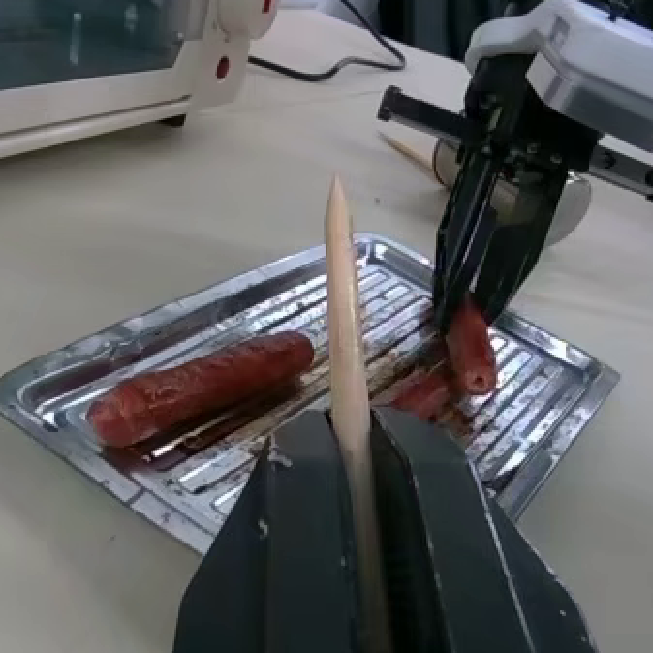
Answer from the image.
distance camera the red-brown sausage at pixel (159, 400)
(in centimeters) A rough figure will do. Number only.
22
